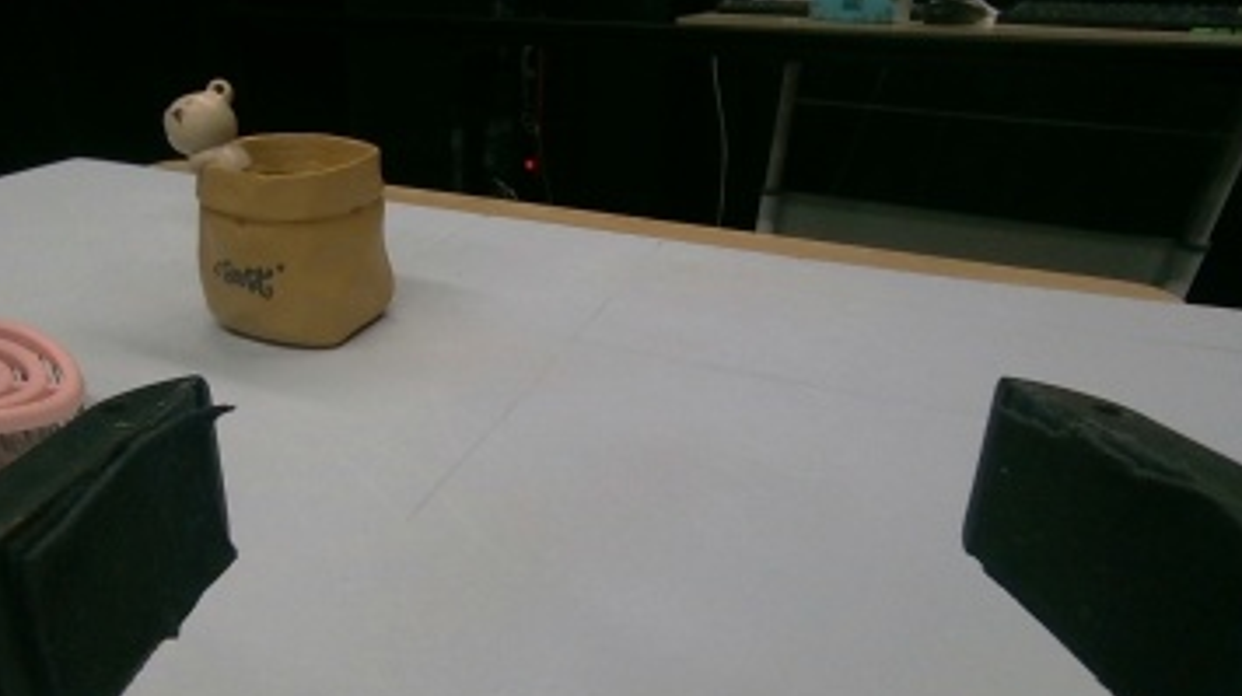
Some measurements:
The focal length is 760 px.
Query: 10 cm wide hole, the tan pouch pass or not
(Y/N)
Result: Y
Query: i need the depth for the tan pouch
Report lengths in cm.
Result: 30.5 cm
